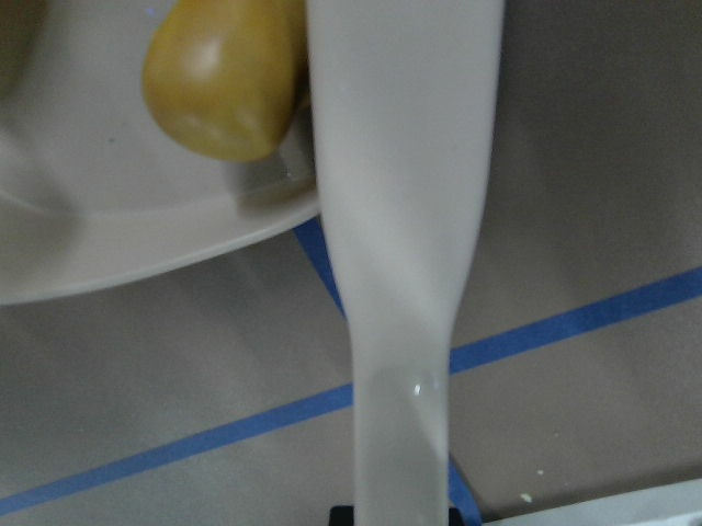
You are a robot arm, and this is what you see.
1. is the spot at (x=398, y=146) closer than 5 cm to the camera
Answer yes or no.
no
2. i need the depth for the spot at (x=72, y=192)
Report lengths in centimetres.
19.2 cm
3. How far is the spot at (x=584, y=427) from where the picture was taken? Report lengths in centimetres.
19.0 cm
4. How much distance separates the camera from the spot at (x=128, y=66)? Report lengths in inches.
6.6 in
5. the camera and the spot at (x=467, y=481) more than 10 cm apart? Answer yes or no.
yes
